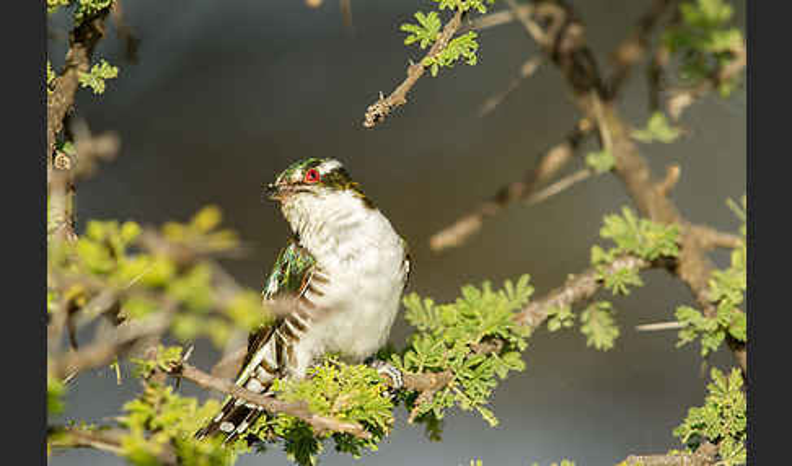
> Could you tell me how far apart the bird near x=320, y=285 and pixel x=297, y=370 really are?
5.0 centimeters
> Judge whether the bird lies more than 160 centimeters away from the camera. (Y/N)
N
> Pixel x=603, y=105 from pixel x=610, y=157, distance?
2.8 centimeters
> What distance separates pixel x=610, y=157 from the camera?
63.4 centimeters
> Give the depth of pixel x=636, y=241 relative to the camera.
64.7 centimeters
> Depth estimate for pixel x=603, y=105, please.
63.9 centimeters
